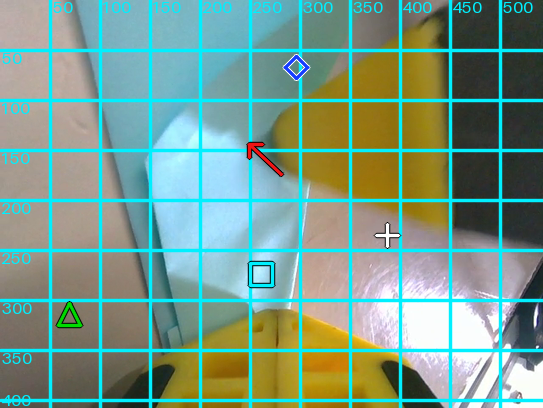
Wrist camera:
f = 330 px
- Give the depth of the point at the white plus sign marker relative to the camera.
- ~0.131 meters
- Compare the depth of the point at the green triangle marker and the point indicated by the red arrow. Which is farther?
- the point indicated by the red arrow
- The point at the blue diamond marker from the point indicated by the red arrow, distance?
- ~0.028 meters
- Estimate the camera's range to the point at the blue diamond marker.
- ~0.094 meters
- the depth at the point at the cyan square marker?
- ~0.092 meters
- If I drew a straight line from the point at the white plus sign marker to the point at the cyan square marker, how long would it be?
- ~0.062 meters
